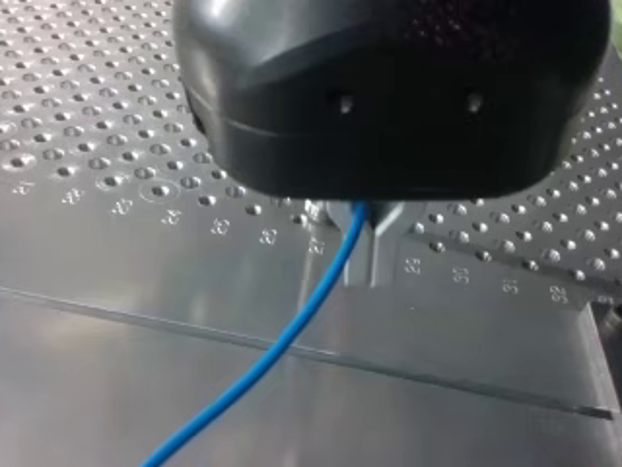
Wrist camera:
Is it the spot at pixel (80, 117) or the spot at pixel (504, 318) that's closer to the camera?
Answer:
the spot at pixel (504, 318)
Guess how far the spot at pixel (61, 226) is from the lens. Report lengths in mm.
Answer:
around 226 millimeters
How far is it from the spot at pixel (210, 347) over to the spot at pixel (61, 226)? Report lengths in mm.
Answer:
around 81 millimeters
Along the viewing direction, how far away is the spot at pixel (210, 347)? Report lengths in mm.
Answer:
around 193 millimeters
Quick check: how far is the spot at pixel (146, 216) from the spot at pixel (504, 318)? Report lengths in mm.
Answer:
around 145 millimeters
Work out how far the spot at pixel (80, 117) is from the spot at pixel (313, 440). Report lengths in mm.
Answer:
around 195 millimeters
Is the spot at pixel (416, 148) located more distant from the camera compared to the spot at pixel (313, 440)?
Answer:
no
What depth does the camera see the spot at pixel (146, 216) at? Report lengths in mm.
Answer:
around 238 millimeters
